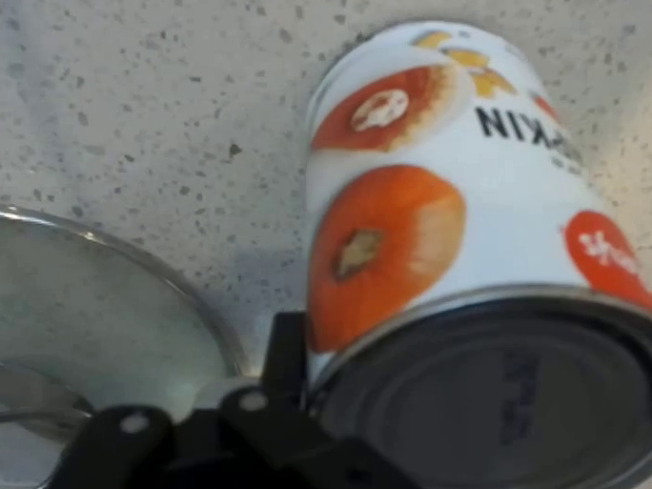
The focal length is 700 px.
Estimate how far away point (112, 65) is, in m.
0.20
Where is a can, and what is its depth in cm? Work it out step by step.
Location: (501, 363)
Opposite edges: (308, 368), (605, 205)
Apparent span = √((605 − 308)² + (368 − 205)²) = 339 px
Real span ≈ 6.6 cm
Distance from the camera = focal length × real span / apparent span = 700 × 6.6 / 339 = 13.6 cm
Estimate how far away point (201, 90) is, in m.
0.21
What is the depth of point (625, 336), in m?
0.12
